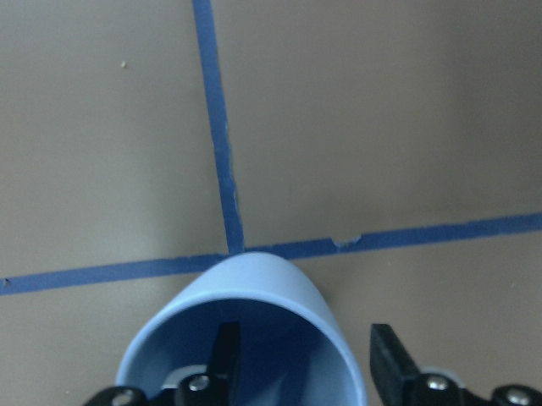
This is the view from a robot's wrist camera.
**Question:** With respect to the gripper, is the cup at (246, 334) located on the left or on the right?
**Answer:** Left

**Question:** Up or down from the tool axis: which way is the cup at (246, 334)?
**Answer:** Down

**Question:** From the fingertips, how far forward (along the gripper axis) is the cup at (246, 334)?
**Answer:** 6.3 centimeters

